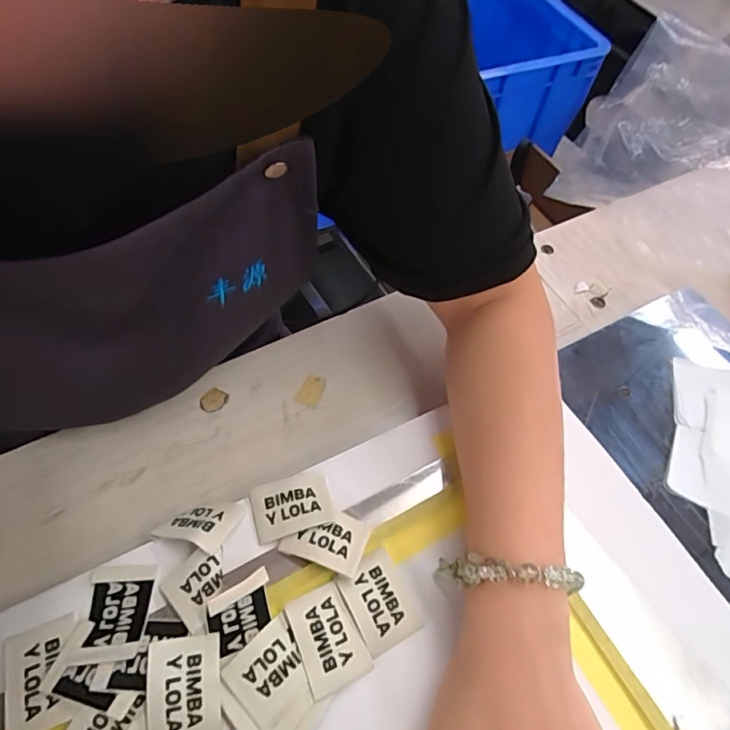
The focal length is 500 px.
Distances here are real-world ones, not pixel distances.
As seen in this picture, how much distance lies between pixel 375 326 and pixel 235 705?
26.3 cm

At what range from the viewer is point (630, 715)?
0.263 m

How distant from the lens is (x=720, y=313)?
0.425 m

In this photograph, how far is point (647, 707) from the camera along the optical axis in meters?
0.264

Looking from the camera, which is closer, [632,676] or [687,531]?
[632,676]

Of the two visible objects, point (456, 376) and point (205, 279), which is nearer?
point (205, 279)

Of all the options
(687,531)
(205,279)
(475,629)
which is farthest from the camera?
(687,531)

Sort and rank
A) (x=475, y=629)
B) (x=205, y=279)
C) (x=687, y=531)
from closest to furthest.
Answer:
(x=475, y=629), (x=205, y=279), (x=687, y=531)

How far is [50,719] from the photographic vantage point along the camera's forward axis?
24.3cm

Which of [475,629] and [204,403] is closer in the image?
[475,629]

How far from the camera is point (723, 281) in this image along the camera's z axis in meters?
0.432

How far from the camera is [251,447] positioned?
0.346m

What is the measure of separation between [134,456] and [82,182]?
18.7 cm

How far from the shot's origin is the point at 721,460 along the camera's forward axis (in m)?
0.337

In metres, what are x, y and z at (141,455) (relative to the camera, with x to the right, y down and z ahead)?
(-0.152, 0.062, 0.340)

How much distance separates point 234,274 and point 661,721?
330 mm

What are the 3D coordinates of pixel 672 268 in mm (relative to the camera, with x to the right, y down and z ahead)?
(269, -84, 438)

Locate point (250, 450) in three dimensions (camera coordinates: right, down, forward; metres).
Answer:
(-0.078, 0.059, 0.344)

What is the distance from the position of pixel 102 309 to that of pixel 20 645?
0.182 metres

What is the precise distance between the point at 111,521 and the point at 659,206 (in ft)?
1.738

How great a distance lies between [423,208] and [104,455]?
10.38 inches

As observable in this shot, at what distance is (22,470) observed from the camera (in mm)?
329

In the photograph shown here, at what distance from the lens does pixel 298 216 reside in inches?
10.95
